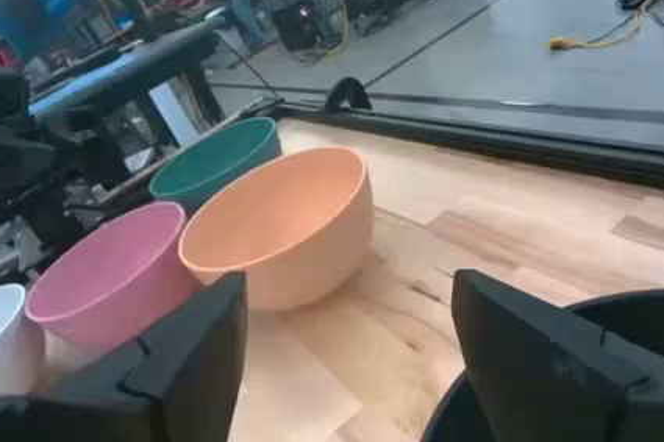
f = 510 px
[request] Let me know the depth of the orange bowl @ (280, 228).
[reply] Somewhere near 17.3 inches.
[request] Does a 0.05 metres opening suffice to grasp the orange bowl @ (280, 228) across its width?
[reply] No.
